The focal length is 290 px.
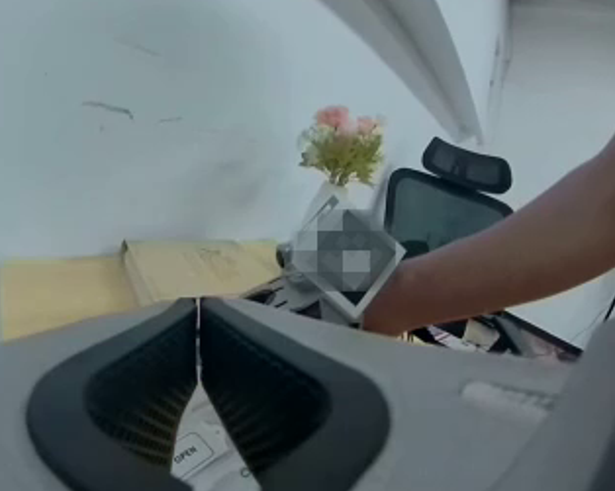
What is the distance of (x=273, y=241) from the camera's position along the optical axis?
2.558ft

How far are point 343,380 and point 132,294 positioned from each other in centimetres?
41.4

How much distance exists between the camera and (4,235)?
28.0cm

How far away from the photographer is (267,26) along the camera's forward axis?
46.1 centimetres

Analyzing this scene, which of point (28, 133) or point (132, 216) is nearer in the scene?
point (28, 133)

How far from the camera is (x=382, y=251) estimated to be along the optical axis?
0.24 m

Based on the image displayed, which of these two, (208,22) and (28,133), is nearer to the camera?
(28,133)

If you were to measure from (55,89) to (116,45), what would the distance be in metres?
0.11

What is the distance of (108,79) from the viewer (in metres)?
0.29

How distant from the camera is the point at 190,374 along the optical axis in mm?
106

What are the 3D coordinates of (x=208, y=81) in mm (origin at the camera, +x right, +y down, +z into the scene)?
(-155, -272, 421)

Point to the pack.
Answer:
[212,470]

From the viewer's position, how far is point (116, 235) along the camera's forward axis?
429 millimetres

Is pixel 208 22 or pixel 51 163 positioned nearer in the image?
pixel 51 163

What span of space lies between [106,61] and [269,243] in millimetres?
563

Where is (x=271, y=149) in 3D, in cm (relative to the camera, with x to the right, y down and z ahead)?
(-7.4, -21.0, 63.3)

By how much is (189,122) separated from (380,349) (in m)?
0.46

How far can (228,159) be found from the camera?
0.55 m
